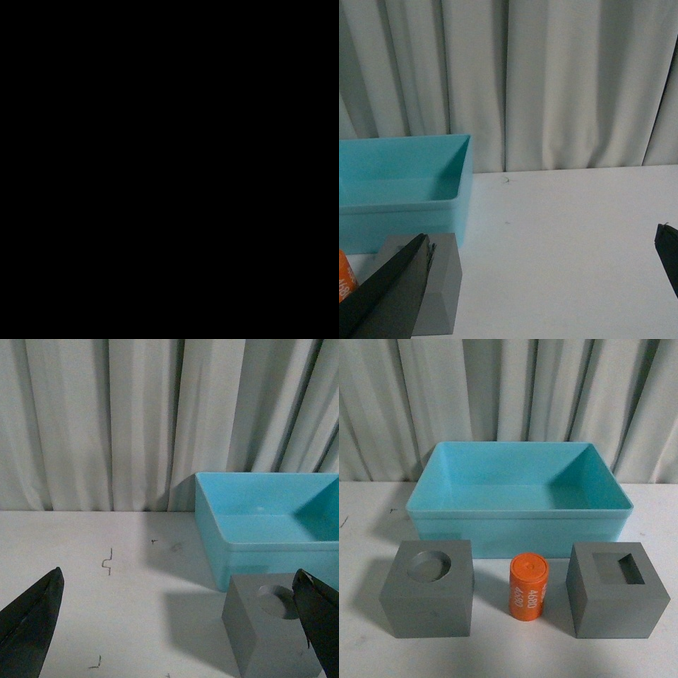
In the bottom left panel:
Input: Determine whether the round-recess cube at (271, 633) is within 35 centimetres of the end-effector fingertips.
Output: yes
